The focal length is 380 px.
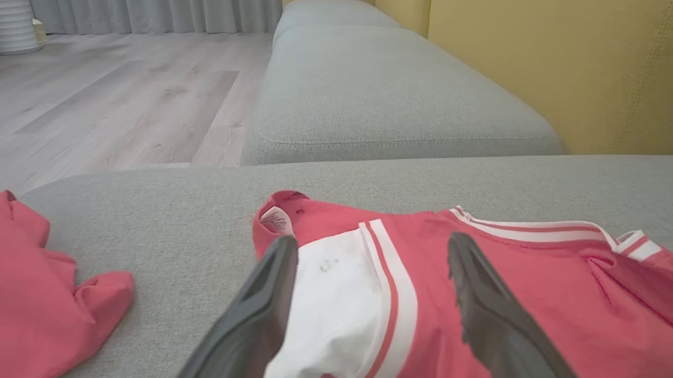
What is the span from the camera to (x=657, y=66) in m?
0.532

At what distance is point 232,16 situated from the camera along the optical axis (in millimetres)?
3496

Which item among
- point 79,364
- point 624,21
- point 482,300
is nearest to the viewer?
point 482,300

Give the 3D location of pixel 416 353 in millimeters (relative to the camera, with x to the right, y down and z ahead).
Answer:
(35, 72, 159)

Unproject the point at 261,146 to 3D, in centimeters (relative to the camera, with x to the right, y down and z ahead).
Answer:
(-11.6, -6.7, 61.9)

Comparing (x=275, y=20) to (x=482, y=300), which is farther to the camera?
(x=275, y=20)

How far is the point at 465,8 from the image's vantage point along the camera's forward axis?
1169mm

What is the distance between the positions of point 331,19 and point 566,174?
1.466 meters

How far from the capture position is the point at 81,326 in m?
0.211

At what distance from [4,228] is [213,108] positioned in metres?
1.568

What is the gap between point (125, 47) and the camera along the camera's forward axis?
2956 mm

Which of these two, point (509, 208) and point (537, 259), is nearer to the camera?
point (537, 259)

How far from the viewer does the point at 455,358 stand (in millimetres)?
160

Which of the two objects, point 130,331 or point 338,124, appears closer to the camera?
point 130,331

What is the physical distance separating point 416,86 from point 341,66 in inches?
8.02

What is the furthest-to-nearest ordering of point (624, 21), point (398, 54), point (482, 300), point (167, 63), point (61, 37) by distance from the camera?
1. point (61, 37)
2. point (167, 63)
3. point (398, 54)
4. point (624, 21)
5. point (482, 300)

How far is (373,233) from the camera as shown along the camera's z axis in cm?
25.5

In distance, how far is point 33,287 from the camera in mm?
221

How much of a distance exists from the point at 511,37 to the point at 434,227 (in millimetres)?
815

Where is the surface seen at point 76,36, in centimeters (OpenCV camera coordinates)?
(-214.6, -126.2, 334.8)

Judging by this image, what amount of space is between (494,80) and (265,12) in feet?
9.921

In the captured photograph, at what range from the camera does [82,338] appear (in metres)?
0.210
